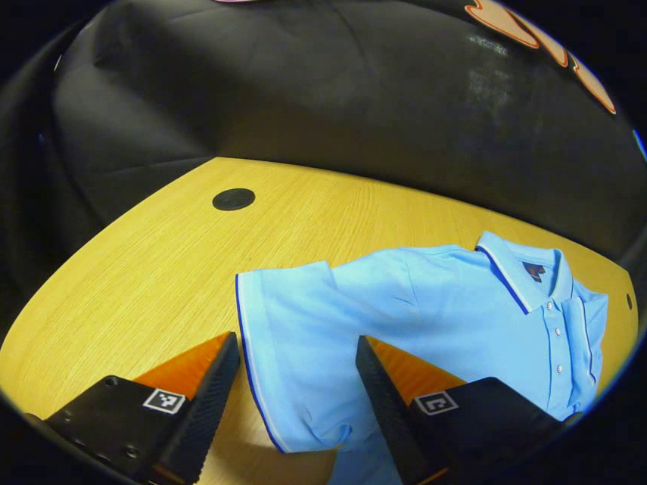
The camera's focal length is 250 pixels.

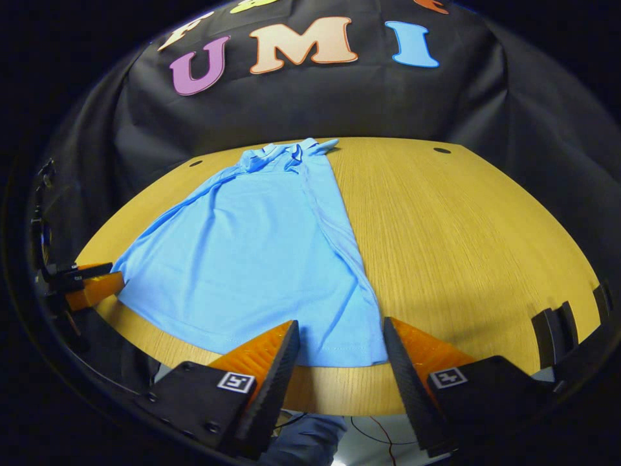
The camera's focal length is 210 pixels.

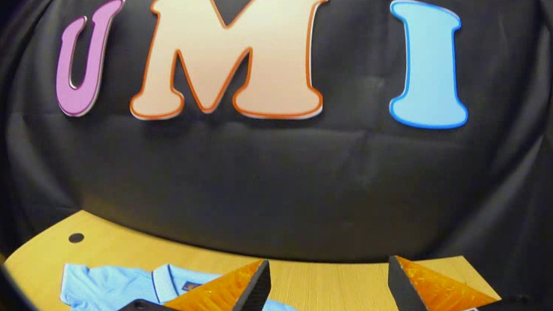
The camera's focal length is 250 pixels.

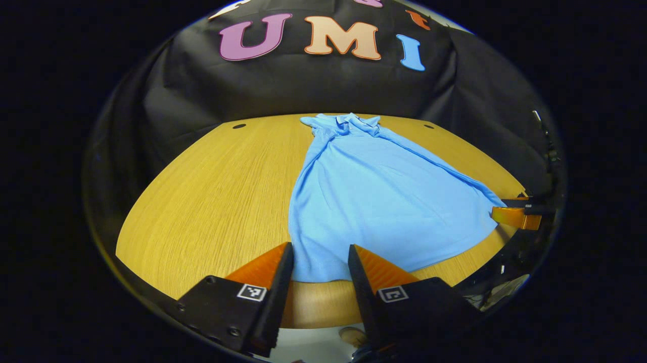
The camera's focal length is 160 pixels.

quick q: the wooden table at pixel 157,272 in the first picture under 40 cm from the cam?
Yep.

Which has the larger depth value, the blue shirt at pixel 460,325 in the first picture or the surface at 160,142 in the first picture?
The surface at 160,142 in the first picture.

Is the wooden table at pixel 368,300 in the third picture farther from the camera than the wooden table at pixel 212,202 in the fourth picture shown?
Yep.

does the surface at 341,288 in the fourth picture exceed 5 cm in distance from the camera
Yep.

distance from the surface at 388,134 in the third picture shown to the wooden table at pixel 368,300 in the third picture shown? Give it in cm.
Around 34.2 cm.

